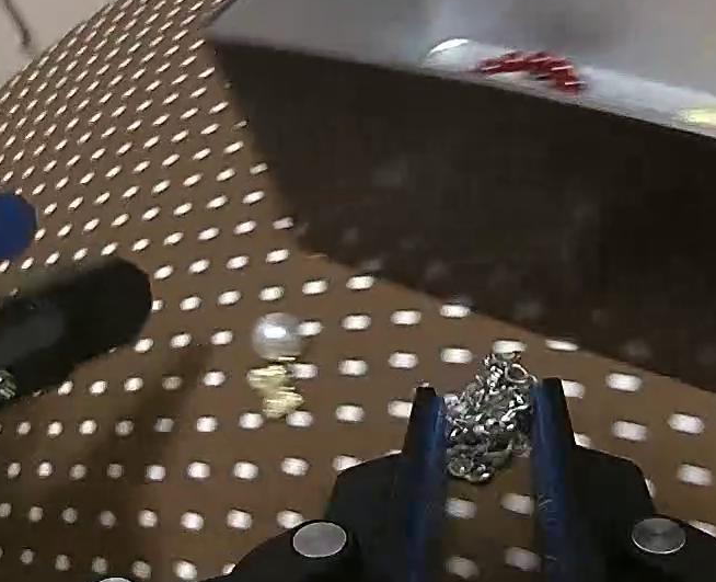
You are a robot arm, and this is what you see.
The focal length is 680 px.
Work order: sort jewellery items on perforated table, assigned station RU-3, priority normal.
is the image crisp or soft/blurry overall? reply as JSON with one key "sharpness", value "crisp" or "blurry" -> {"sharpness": "blurry"}
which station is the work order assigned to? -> It's assigned to station RU-3.
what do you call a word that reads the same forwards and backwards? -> It's called a palindrome.
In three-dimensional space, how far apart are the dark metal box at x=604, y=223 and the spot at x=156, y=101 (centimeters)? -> About 19.7 centimeters
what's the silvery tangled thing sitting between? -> It's between the two blue-lined gripper jaws.
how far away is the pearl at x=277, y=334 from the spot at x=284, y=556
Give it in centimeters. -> About 8.9 centimeters
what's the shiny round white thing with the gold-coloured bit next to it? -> It looks like a pearl or pearl-like bead with a gold-coloured piece attached or right beside it.
